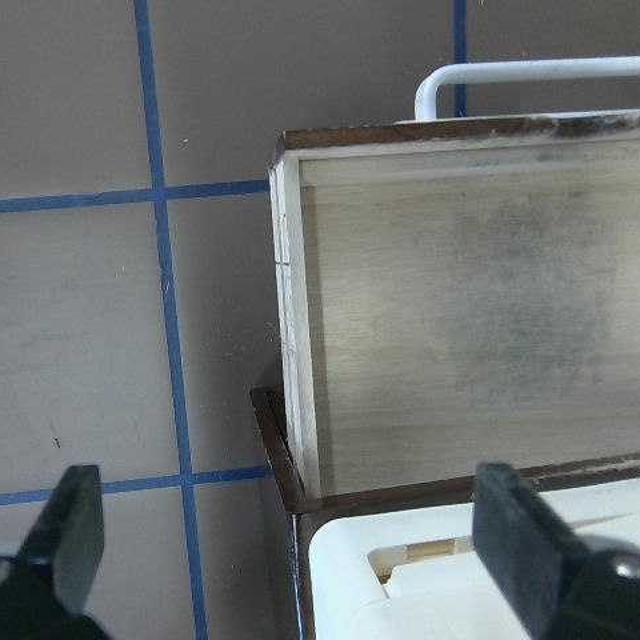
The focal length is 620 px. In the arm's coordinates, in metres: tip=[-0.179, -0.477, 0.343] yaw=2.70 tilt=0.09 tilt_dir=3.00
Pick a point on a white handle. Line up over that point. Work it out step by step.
White handle: at (636, 66)
Where the gripper would land: (227, 290)
Offset right in the picture: about 0.227 m
Offset up in the picture: about 0.140 m
Picture right, in the arm's axes = (cos(yaw), sin(yaw)) = (cos(2.70), sin(2.70)) = (-0.904, 0.427)
Picture up, in the arm's axes = (-sin(yaw), cos(yaw)) = (-0.427, -0.904)
Move = offset right * picture right + offset up * picture up = 0.227 * (-0.904, 0.427) + 0.140 * (-0.427, -0.904) = (-0.265, -0.030) m
New position = tip + move = (-0.179, -0.477) + (-0.265, -0.030) = (-0.444, -0.507) m
Length of the move = sqrt((-0.265)^2 + (-0.030)^2) = 0.267 m
Lined up to begin with (within 0.02 m)? 0.267 >= 0.02, so no
